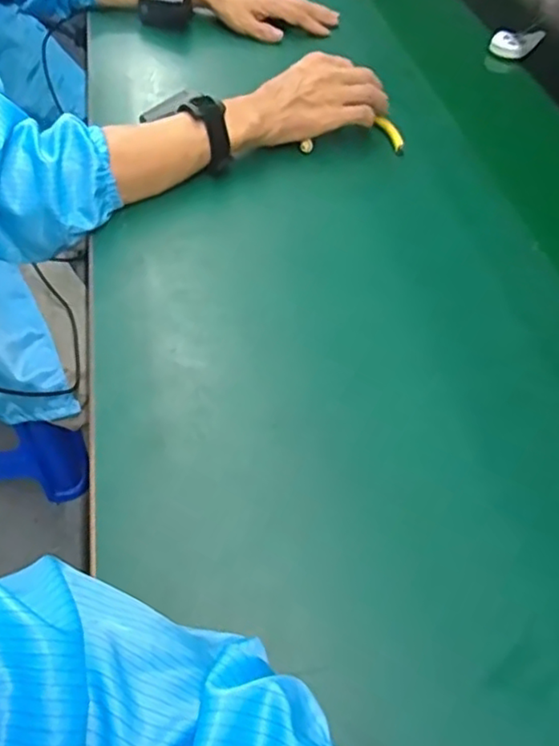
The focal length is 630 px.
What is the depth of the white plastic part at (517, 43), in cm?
79.5
